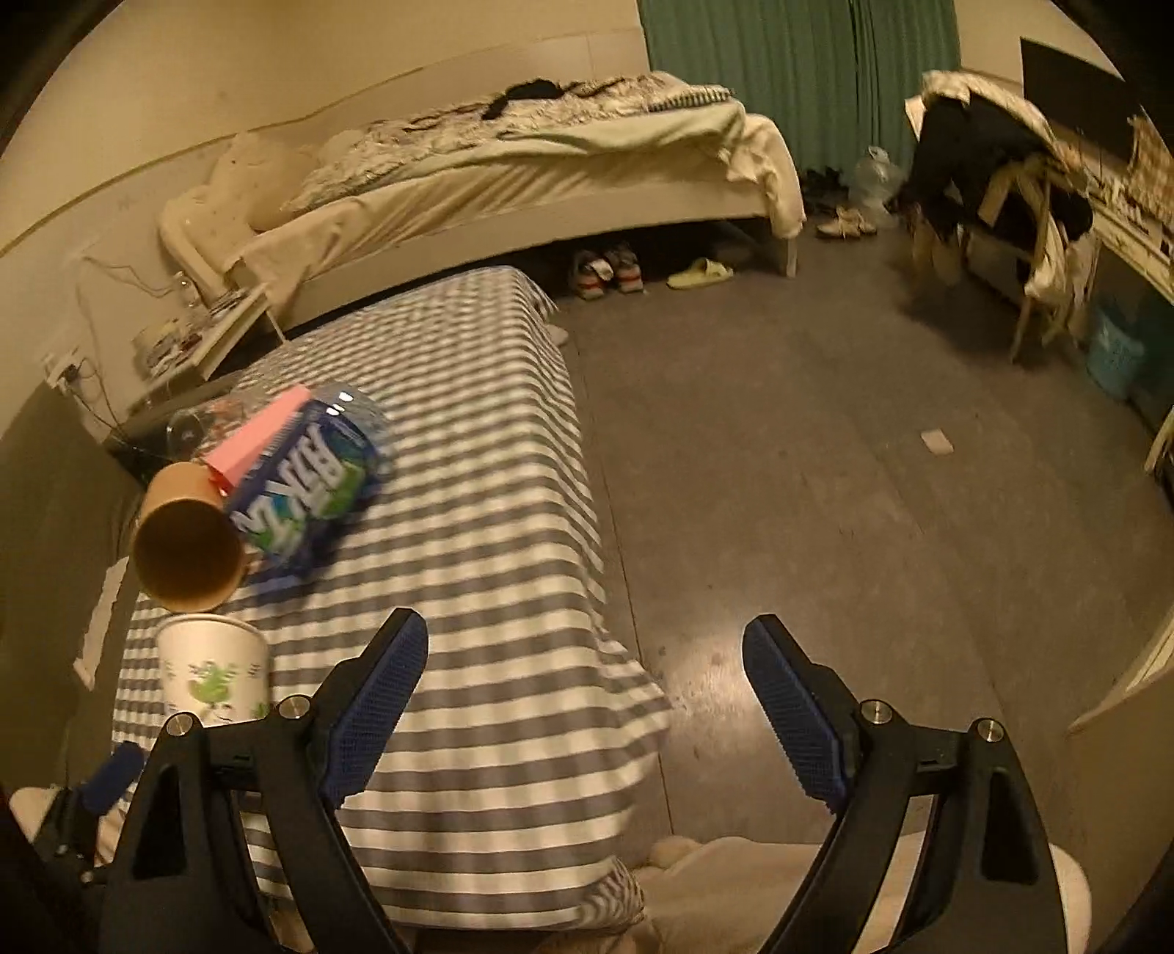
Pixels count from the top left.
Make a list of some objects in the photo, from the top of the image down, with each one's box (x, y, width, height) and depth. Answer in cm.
- bed: [159, 73, 645, 256]; 108.7 cm
- large clear water jug: [849, 146, 54, 82]; 158.4 cm
- red striped sandal: [605, 243, 39, 51]; 140.4 cm
- red striped sandal: [570, 250, 43, 50]; 140.9 cm
- bed: [113, 267, 556, 661]; 14.9 cm
- pink box: [204, 385, 109, 108]; 23.6 cm

